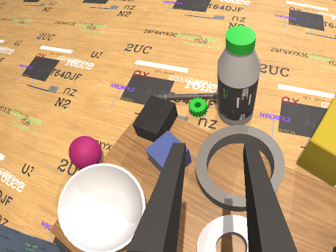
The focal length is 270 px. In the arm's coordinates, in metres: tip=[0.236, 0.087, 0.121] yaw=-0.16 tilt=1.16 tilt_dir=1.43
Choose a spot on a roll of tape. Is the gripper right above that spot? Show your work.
Roll of tape: pixel (209, 247)
Where the gripper would land if lowered vertically: (217, 211)
Offset right in the image ≈ -0.005 m
Offset up in the image ≈ -0.042 m
Image right, in the arm's axes = (cos(yaw), sin(yaw)) = (cos(-0.16), sin(-0.16)) = (0.987, -0.159)
Image up, in the arm's axes = (-sin(yaw), cos(yaw)) = (0.159, 0.987)
Move = offset right × image right + offset up × image up = -0.005 × (0.987, -0.159) + (-0.042) × (0.159, 0.987) = (-0.012, -0.041) m
New position = tip + move = (0.236, 0.087) + (-0.012, -0.041) = (0.224, 0.046) m
Distance to move = √((-0.012)² + (-0.041)²) = 0.043 m
Lined up (within 0.02 m)? 0.043 ≥ 0.02, so no
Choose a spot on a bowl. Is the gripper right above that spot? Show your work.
Bowl: pixel (100, 207)
Where the gripper would land if lowered vertically: (217, 211)
Offset right in the image ≈ -0.135 m
Offset up in the image ≈ -0.008 m
Image right, in the arm's axes = (cos(yaw), sin(yaw)) = (cos(-0.16), sin(-0.16)) = (0.987, -0.159)
Image up, in the arm's axes = (-sin(yaw), cos(yaw)) = (0.159, 0.987)
Move = offset right × image right + offset up × image up = -0.135 × (0.987, -0.159) + (-0.008) × (0.159, 0.987) = (-0.135, 0.014) m
New position = tip + move = (0.236, 0.087) + (-0.135, 0.014) = (0.101, 0.101) m
Distance to move = √((-0.135)² + 0.014²) = 0.136 m
Lined up (within 0.02 m)? 0.136 ≥ 0.02, so no
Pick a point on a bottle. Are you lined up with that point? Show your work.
Bottle: pixel (237, 76)
Where the gripper would land if lowered vertically: (217, 211)
Offset right in the image ≈ 0.021 m
Offset up in the image ≈ 0.115 m
Image right, in the arm's axes = (cos(yaw), sin(yaw)) = (cos(-0.16), sin(-0.16)) = (0.987, -0.159)
Image up, in the arm's axes = (-sin(yaw), cos(yaw)) = (0.159, 0.987)
Move = offset right × image right + offset up × image up = 0.021 × (0.987, -0.159) + 0.115 × (0.159, 0.987) = (0.039, 0.110) m
New position = tip + move = (0.236, 0.087) + (0.039, 0.110) = (0.275, 0.197) m
Distance to move = √(0.039² + 0.110²) = 0.117 m
Lined up (within 0.02 m)? 0.117 ≥ 0.02, so no
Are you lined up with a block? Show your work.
Block: pixel (163, 149)
Where the gripper would land if lowered vertically: (217, 211)
Offset right in the image ≈ -0.059 m
Offset up in the image ≈ 0.060 m
Image right, in the arm's axes = (cos(yaw), sin(yaw)) = (cos(-0.16), sin(-0.16)) = (0.987, -0.159)
Image up, in the arm's axes = (-sin(yaw), cos(yaw)) = (0.159, 0.987)
Move = offset right × image right + offset up × image up = -0.059 × (0.987, -0.159) + 0.060 × (0.159, 0.987) = (-0.049, 0.069) m
New position = tip + move = (0.236, 0.087) + (-0.049, 0.069) = (0.187, 0.156) m
Distance to move = √((-0.049)² + 0.069²) = 0.085 m
Lined up (within 0.02 m)? 0.085 ≥ 0.02, so no
